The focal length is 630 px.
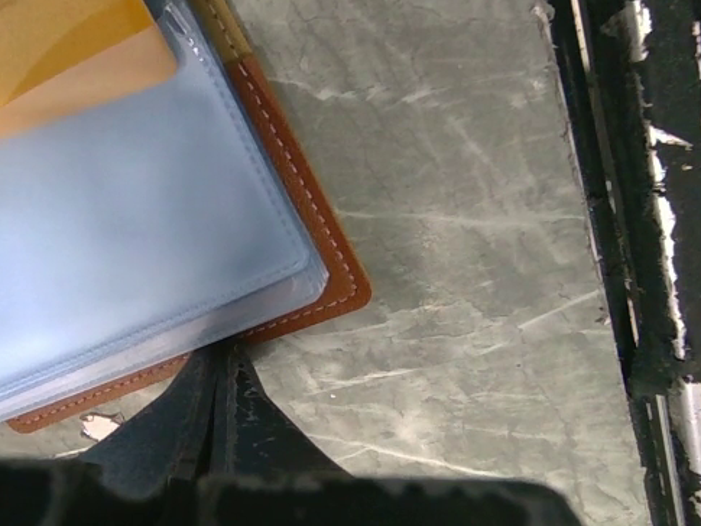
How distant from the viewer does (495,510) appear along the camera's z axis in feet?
0.110

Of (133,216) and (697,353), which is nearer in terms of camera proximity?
(133,216)

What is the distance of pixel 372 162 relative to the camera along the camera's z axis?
0.413 feet

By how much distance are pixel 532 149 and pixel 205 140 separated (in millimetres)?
61

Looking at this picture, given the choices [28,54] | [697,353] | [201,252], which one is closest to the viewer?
[28,54]

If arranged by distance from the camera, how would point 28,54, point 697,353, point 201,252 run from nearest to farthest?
1. point 28,54
2. point 201,252
3. point 697,353

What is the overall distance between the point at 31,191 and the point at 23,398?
51 millimetres

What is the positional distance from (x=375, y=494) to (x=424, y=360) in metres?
0.118

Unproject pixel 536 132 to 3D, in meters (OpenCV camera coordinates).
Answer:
(0.034, -0.024, 0.123)

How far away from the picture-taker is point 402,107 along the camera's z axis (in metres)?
0.121

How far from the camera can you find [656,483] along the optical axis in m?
0.167

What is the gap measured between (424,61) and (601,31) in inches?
1.16

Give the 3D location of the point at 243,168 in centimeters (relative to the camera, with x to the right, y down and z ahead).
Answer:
(-2.0, -1.7, 11.4)

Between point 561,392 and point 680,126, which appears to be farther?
point 561,392

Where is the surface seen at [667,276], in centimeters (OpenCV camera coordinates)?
(6.3, 0.3, 13.7)

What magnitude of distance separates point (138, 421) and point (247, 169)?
5.0 centimetres

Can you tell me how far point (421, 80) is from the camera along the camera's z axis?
11.8cm

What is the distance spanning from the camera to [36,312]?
0.125 metres

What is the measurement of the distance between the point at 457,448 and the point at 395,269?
55 millimetres

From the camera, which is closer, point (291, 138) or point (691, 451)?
point (291, 138)

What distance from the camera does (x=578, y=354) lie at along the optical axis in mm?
148

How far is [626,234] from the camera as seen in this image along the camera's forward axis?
0.436ft

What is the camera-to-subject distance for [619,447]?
16.1 centimetres
